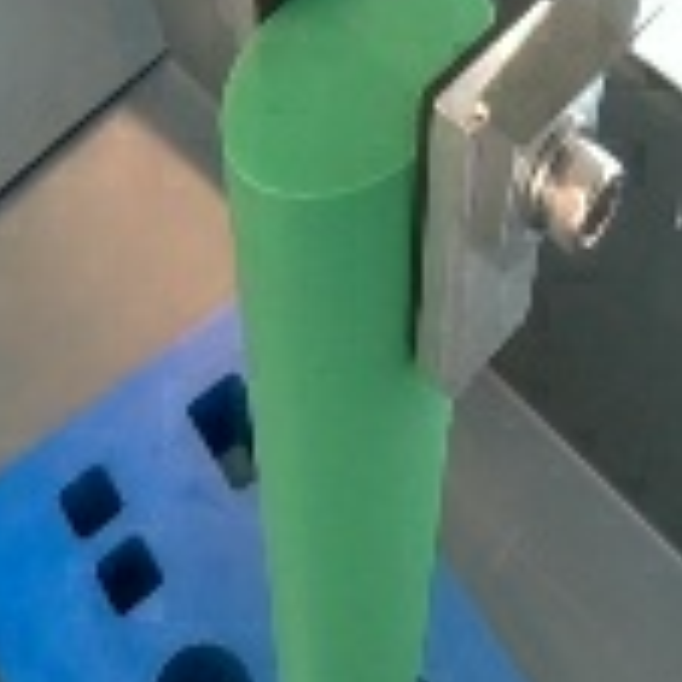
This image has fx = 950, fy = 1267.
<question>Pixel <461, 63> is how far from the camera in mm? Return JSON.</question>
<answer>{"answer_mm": 123}</answer>
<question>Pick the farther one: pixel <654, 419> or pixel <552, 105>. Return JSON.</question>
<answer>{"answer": "pixel <654, 419>"}</answer>
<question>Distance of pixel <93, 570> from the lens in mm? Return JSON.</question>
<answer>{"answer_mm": 397}</answer>
